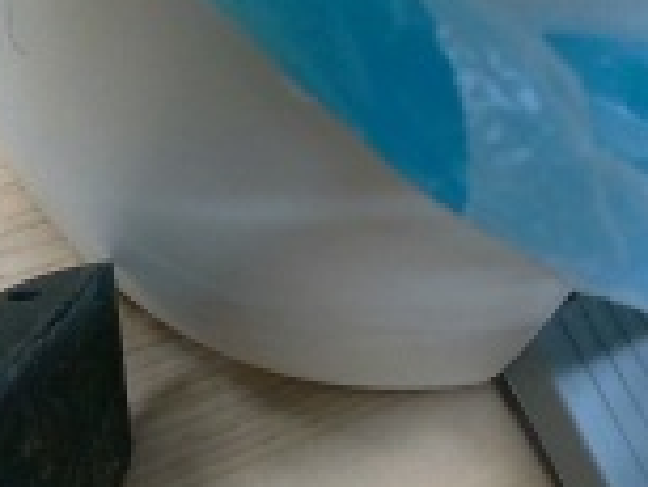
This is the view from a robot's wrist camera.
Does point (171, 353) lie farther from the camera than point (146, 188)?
yep
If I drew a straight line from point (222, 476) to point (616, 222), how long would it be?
About 6.3 cm.
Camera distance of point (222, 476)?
The camera is 10.7 cm from point (222, 476).
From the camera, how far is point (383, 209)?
8.0 cm.
